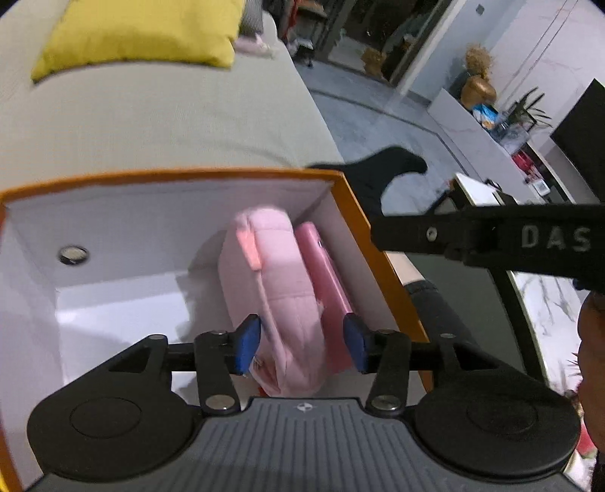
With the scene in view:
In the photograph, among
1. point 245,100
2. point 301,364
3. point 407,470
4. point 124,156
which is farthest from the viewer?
point 245,100

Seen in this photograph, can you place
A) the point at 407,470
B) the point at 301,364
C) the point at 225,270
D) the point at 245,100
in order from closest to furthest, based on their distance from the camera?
the point at 407,470 < the point at 301,364 < the point at 225,270 < the point at 245,100

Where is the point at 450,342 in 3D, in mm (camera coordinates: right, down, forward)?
(51, 31, 86)

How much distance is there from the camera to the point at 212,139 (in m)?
0.336

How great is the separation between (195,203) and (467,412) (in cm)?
17.3

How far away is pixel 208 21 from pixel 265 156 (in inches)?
15.14

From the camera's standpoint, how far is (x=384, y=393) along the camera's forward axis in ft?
0.212

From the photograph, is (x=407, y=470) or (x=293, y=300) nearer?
(x=407, y=470)

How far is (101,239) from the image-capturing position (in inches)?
6.19

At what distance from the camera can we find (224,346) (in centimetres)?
9.4

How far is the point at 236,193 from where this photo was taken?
177 millimetres

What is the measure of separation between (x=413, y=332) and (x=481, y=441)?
0.120 metres

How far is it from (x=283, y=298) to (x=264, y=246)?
3.5 cm

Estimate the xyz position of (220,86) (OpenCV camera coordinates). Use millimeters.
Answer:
(-141, -285, 422)

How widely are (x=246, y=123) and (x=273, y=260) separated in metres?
0.295

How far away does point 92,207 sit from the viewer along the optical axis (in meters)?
0.134

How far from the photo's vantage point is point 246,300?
0.170 meters

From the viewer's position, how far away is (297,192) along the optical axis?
0.200m

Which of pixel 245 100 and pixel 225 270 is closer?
pixel 225 270

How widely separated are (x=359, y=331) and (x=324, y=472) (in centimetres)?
7.3

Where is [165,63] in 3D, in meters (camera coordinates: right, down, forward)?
(-0.268, -0.369, 0.422)

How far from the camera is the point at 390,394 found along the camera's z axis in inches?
2.50

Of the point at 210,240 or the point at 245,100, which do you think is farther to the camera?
the point at 245,100
